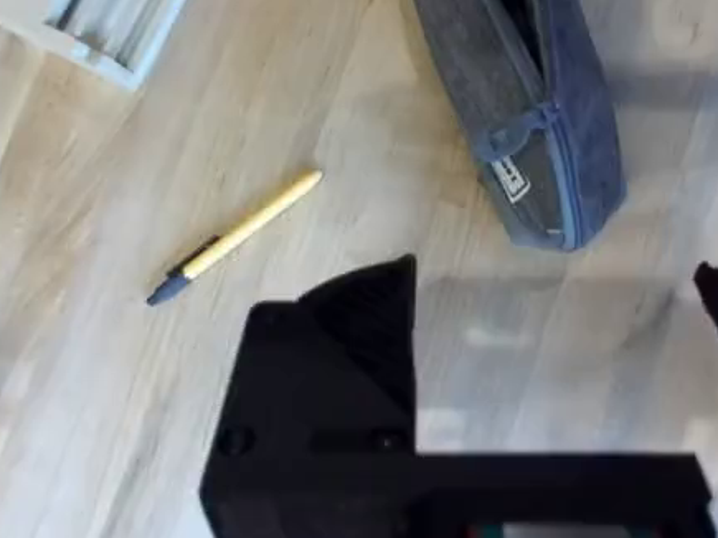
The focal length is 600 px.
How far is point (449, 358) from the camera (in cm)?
37.8
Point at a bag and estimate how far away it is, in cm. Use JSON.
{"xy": [532, 101], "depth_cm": 30.3}
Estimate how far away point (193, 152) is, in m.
0.428
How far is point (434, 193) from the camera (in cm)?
39.5
